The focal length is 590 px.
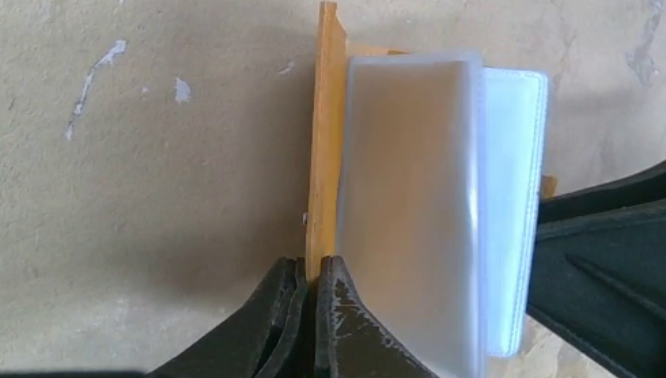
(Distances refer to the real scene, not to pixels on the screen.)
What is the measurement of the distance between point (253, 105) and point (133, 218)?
0.165ft

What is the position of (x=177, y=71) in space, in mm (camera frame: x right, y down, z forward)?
(-45, -34, 170)

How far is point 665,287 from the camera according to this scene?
0.578ft

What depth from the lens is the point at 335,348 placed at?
0.282ft

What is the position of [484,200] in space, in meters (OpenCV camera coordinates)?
(0.042, 0.003, 0.161)

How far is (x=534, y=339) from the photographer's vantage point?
300 mm

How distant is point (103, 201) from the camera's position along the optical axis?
164 mm

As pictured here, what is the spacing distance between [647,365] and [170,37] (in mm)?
175

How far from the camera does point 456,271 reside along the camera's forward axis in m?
0.153

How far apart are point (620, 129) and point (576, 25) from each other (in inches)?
2.89

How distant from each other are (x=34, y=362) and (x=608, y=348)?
0.556ft

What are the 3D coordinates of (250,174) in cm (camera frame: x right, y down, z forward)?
(-2.6, -0.5, 18.9)

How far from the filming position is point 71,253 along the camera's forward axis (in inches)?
6.33

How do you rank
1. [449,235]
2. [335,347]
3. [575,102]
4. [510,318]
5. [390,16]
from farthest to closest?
1. [575,102]
2. [390,16]
3. [510,318]
4. [449,235]
5. [335,347]

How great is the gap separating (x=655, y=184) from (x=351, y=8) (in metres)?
0.134

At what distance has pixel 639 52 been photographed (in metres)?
0.320

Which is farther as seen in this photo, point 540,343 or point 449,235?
point 540,343

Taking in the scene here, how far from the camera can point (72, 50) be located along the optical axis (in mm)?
153

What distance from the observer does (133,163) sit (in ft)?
0.547

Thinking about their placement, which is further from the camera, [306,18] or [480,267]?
[306,18]

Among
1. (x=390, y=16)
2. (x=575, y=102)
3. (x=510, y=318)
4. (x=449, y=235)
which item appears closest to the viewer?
(x=449, y=235)

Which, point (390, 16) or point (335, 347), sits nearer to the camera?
point (335, 347)

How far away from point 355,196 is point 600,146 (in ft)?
0.670
